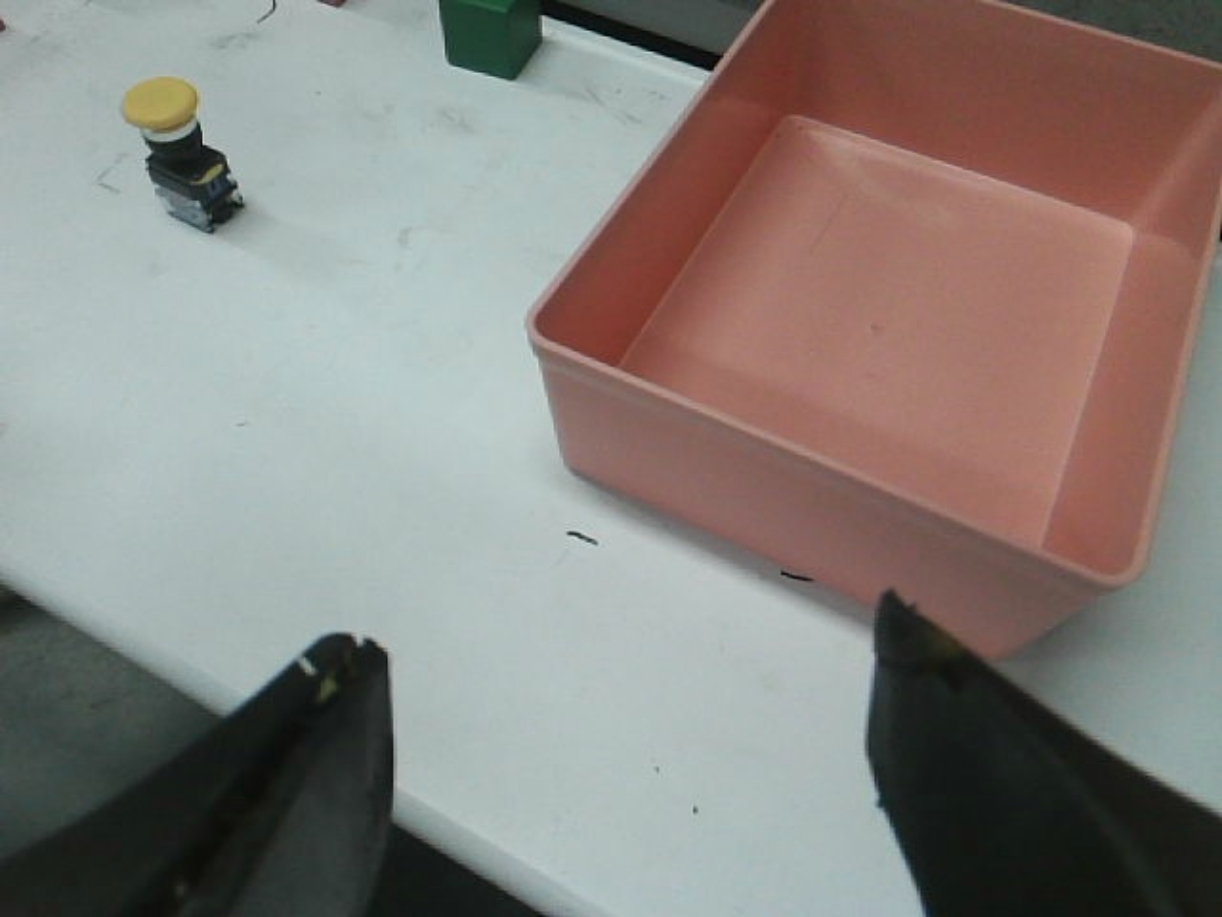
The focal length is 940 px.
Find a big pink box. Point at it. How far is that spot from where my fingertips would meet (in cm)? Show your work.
Where the fingertips would meet: pixel (629, 694), depth ~ 11.7 cm
Big pink box: pixel (841, 325), depth ~ 50.0 cm
Forward = object depth - fingertip depth = 50.0 - 11.7 = 38.3 cm
Right of the fingertips ~ 12.2 cm
Down from the fingertips ~ -9.1 cm
Distance = sqrt(forward**2 + right**2 + down**2) = sqrt(38.3**2 + 12.2**2 + (-9.1)**2) = 41.2 cm
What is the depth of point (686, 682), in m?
0.394
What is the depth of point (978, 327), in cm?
50.1
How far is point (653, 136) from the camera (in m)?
0.590
